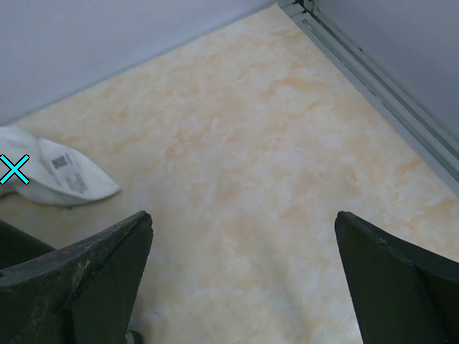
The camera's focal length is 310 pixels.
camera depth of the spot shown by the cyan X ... 31.5 cm.
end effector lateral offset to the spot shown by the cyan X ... 24.1 cm to the left.
